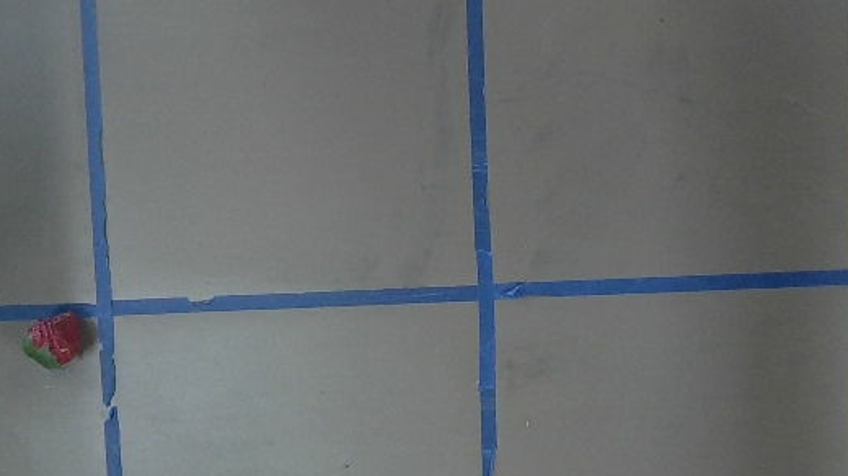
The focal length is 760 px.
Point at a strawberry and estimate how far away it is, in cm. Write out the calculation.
Location: (54, 341)
Endpoints: (47, 320), (62, 366)
Apparent size = sqrt((62 - 47)^2 + (366 - 320)^2) = 48 px
True size ≈ 3.0 cm
Distance = focal length * true size / apparent size = 760 * 3.0 / 48 = 47.5 cm
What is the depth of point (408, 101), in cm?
47.3
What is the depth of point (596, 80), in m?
0.47
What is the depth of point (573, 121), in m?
0.47
